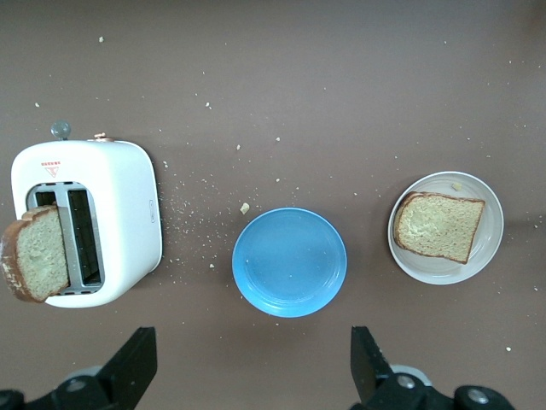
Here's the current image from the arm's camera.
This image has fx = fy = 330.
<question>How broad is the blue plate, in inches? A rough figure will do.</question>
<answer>8 inches</answer>
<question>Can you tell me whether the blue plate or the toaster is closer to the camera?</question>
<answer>the toaster</answer>
